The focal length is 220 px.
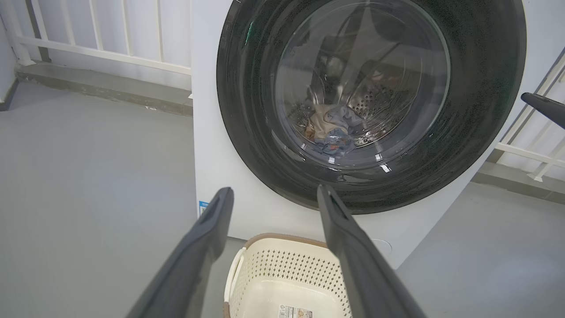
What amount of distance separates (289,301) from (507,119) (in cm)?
55.0

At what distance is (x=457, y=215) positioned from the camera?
86.4 centimetres

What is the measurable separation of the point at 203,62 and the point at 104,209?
52.7cm

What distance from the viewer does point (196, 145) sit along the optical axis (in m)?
0.439

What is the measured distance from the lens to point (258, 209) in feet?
1.680

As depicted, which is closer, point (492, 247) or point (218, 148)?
point (218, 148)

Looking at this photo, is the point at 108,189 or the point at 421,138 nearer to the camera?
the point at 421,138

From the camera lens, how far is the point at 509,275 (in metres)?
0.637

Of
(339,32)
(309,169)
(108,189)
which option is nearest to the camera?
(339,32)

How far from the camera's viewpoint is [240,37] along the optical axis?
305mm

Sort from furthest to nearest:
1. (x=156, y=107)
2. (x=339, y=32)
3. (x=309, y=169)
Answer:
(x=156, y=107) > (x=309, y=169) > (x=339, y=32)

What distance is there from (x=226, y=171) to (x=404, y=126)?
1.206 feet

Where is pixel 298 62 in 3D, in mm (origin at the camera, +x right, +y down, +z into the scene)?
(29, -155, 367)

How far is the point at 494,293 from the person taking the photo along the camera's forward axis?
57.5 cm

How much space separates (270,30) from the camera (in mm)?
312

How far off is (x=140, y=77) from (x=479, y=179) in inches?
75.57

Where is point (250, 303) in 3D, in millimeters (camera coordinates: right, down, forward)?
(-66, 323, 460)

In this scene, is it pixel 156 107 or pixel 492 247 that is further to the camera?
pixel 156 107

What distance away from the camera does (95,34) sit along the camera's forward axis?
38.87 inches

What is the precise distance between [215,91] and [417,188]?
0.400m

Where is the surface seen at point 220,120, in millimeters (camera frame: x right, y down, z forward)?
(-114, -61, 402)

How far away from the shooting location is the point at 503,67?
280 mm

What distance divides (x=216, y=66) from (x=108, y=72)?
1194 millimetres
